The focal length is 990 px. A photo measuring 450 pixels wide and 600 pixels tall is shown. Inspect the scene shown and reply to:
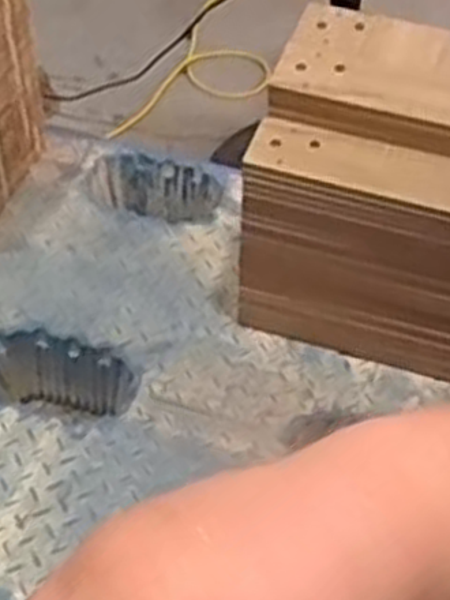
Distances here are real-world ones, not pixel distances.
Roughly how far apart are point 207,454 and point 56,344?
12.29 inches

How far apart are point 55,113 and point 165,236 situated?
1.920ft

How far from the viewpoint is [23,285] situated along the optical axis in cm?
150.7

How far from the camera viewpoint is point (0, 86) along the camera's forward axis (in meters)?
1.490

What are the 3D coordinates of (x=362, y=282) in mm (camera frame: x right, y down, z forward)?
(182, -20, 1335)

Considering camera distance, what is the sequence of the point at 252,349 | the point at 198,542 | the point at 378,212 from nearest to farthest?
1. the point at 198,542
2. the point at 378,212
3. the point at 252,349

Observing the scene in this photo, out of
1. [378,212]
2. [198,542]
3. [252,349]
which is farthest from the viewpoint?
[252,349]

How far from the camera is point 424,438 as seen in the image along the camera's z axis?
275 mm

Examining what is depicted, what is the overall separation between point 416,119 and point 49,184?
2.176 ft

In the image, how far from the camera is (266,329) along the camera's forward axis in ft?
4.828

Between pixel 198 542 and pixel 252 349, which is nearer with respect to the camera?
pixel 198 542

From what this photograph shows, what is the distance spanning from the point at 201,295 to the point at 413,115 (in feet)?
1.436

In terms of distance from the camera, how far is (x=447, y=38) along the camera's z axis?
4.261 ft

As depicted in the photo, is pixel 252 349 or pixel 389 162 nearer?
pixel 389 162

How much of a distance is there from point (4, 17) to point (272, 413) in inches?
26.39

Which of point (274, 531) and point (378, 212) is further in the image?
point (378, 212)

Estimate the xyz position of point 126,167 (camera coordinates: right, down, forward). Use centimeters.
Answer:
(-17.0, -22.3, 172.9)

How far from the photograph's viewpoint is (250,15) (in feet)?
6.649

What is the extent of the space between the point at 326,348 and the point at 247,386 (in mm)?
133

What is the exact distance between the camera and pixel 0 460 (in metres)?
1.316

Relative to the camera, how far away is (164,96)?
2.093 meters

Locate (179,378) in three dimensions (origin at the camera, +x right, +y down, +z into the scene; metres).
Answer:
(-0.066, 0.114, 1.417)

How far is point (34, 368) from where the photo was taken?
58.36 inches
